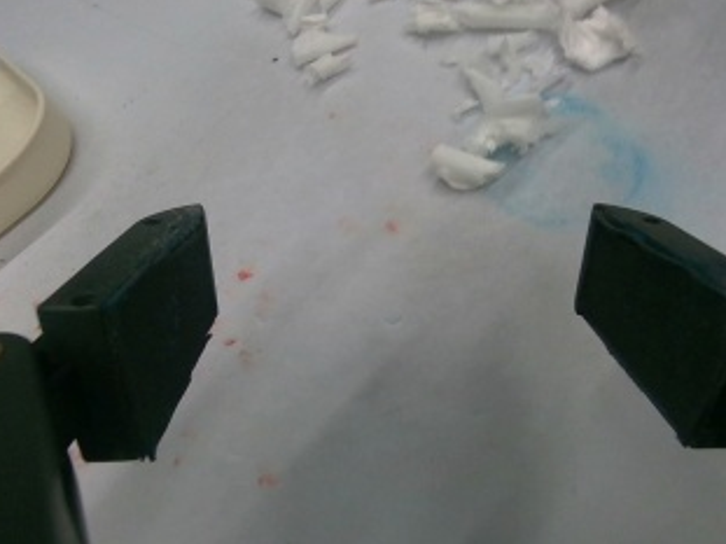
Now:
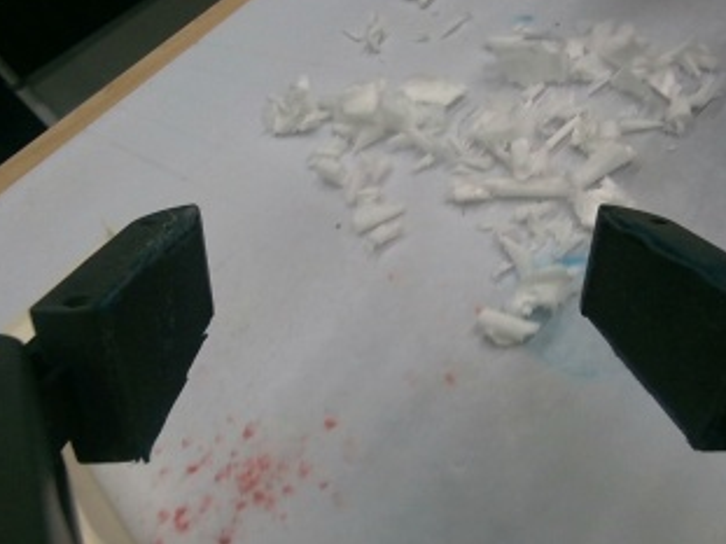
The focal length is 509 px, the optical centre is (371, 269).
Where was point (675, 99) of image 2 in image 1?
out of view
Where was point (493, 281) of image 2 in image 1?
[453, 120]
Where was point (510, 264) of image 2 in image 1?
[475, 102]
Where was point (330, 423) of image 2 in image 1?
[245, 275]
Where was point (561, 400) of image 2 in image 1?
[522, 251]
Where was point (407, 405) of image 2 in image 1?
[338, 255]
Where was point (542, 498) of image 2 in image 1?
[489, 358]
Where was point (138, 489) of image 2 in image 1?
hidden
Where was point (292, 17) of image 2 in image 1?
out of view
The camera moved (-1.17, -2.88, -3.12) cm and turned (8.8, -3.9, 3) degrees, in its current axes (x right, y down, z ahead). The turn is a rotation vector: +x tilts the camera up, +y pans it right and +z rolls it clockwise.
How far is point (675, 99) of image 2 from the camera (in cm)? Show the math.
Same point in image 1: out of view, so can't triangulate
Estimated depth ≈ 22.8 cm
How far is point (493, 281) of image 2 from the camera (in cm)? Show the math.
Same point in image 1: (453, 120)
Lens distortion: small
With the camera's turn undone = (453, 120) rotated by (-8.8, 3.9, -3) degrees = (480, 196)
Parallax in y = 196 - 281 = -85 px
Pixels from centre = 196 - 269 = -73 px
Depth = (focal length · move down - pixels from centre · move ahead) / parallax = (509 · (-2.88) - (-73) · (-3.12)) / (-85) = (-1465.92 - 227.76) / (-85) = -1693.68 / (-85) = 19.9 cm
